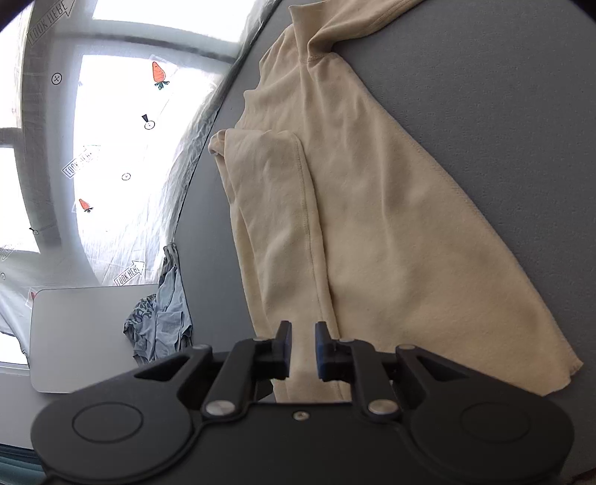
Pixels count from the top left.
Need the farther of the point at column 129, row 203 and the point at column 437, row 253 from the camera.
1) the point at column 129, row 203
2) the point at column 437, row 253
1
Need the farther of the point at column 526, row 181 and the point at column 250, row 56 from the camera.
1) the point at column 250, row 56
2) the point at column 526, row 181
1
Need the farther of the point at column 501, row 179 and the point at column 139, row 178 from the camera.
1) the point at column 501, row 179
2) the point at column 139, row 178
2
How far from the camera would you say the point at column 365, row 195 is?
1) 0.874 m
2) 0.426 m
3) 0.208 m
3
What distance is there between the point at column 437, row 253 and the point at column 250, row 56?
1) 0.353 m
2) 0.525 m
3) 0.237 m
2
